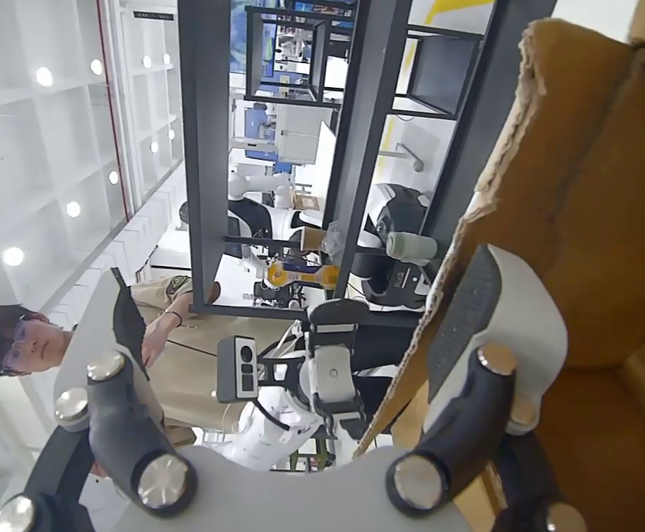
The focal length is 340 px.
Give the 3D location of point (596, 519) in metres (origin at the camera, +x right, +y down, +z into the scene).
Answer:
(0.160, 0.149, 0.204)

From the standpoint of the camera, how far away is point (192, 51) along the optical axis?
1.498ft

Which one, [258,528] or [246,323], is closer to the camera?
[258,528]

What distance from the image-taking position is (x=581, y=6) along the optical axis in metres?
0.337

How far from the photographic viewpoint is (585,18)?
334mm

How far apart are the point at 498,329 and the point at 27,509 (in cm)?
10.1

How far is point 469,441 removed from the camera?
6.6 centimetres

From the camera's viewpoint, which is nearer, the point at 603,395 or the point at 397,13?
the point at 603,395

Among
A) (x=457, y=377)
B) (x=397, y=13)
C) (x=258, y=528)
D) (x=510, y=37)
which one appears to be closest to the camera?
(x=258, y=528)

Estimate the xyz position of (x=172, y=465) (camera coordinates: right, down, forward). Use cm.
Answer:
(-2.5, 3.4, 5.9)

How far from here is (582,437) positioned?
9.28 inches

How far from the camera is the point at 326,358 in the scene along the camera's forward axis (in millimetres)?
362

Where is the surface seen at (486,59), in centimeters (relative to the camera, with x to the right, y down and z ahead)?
(43.2, -53.3, 84.2)

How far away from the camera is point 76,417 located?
0.241ft

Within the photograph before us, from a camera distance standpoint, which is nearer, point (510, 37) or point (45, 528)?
point (45, 528)

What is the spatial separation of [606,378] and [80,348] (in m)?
0.344

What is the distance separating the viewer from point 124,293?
10.1 cm

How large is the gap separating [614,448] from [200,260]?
60.7 cm

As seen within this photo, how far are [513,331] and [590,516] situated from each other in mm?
212

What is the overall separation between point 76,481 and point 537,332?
0.106 metres

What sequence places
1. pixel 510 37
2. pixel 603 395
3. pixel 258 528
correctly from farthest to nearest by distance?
pixel 510 37 > pixel 603 395 > pixel 258 528

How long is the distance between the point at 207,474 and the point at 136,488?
1.2 centimetres

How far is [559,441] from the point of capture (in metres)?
0.232
